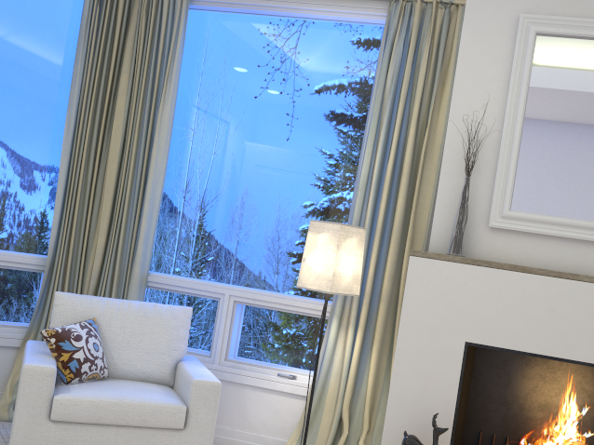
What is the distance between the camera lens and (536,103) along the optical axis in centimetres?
351

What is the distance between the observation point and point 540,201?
3.47 metres

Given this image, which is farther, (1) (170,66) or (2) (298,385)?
(1) (170,66)

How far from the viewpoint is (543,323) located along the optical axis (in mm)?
3337

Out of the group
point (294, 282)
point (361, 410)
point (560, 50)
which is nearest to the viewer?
point (560, 50)

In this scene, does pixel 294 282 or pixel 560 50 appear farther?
pixel 294 282

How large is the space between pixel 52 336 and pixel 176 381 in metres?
0.61

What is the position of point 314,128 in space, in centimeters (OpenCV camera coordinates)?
(9, -49, 432)

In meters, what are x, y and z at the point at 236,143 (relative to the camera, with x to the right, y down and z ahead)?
(-0.32, -0.42, 4.45)

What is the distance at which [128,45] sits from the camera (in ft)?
14.9

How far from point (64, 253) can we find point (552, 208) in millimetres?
2528

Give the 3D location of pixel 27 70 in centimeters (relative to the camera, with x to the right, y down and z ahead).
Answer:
(-140, -79, 446)

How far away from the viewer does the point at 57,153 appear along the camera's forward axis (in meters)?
4.54

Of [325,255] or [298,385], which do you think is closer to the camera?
[325,255]

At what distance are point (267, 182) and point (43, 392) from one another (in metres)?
1.60

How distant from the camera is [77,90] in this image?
446cm

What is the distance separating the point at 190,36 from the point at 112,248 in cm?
122

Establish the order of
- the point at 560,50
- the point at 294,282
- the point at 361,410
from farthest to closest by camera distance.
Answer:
the point at 294,282 → the point at 361,410 → the point at 560,50

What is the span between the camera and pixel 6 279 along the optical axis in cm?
439

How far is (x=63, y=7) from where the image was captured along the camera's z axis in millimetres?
4530

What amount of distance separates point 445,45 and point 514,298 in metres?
1.33

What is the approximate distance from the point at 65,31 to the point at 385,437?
8.94 ft

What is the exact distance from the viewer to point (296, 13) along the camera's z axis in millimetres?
4349
